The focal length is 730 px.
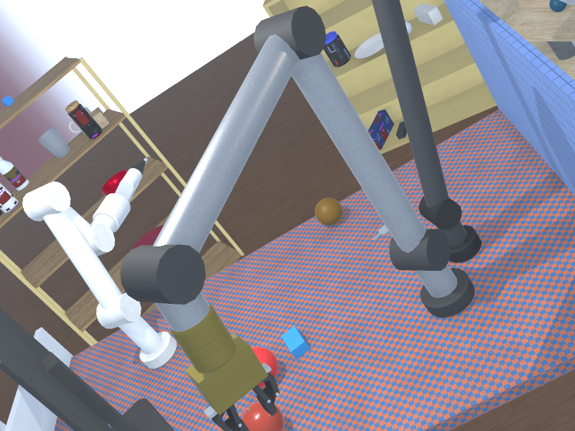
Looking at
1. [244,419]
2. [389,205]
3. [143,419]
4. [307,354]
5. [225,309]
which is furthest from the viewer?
[225,309]

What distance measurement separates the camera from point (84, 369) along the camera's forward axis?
189.3 cm

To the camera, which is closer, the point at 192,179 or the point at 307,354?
the point at 192,179

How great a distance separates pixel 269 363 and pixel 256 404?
0.389 ft

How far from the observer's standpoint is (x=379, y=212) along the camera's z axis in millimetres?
1218

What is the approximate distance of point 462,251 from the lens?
1375 mm

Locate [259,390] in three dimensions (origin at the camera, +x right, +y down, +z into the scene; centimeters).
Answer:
(-3.7, 23.3, 97.3)

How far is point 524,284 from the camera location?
126.7 cm

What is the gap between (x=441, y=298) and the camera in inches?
51.29

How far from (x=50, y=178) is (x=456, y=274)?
1.918 meters

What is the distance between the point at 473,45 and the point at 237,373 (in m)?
0.937

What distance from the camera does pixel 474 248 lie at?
1380 mm

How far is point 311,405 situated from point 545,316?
44.5cm

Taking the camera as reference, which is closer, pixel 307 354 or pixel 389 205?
pixel 389 205

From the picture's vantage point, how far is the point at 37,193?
1549 millimetres

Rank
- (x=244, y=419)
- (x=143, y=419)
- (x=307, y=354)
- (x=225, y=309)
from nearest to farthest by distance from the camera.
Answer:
(x=244, y=419), (x=307, y=354), (x=143, y=419), (x=225, y=309)

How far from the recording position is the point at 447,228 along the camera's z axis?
134.8 cm

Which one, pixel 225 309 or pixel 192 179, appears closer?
pixel 192 179

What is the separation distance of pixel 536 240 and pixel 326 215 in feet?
1.707

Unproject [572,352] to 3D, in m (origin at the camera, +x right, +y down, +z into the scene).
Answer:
(0.434, 0.209, 1.112)

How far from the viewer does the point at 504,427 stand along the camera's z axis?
1.882 m

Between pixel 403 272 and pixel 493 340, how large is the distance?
0.294 meters

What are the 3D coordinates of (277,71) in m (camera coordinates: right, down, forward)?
(-0.014, -0.200, 1.015)
